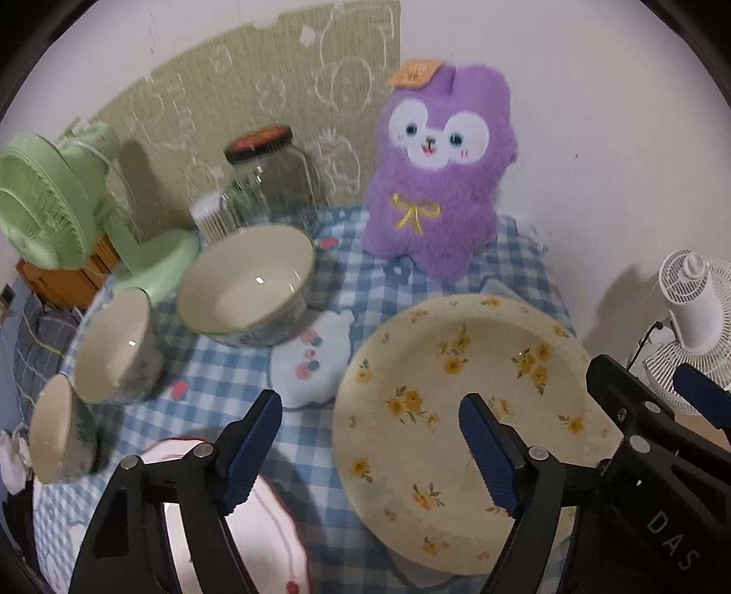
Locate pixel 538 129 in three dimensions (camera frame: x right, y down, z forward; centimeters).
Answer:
(20.2, -22.5, 23.1)

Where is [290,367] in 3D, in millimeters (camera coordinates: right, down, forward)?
(-67, 41, 231)

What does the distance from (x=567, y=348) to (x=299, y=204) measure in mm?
289

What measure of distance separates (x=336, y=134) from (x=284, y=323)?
0.232m

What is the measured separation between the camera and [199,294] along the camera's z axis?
0.218 meters

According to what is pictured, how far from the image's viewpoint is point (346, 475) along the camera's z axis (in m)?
0.148

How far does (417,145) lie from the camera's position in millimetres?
202

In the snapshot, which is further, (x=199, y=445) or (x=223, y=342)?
(x=223, y=342)

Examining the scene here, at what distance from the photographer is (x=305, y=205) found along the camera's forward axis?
284 mm

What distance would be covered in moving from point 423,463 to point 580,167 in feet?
1.296

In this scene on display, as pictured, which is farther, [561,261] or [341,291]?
[561,261]

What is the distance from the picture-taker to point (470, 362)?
21.2cm

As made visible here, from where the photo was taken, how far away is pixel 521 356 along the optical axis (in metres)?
0.202

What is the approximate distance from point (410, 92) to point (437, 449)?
11.68 inches

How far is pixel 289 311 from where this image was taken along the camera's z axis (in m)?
0.195

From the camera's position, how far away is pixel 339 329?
24.9 centimetres

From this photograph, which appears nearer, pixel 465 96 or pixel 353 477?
pixel 353 477
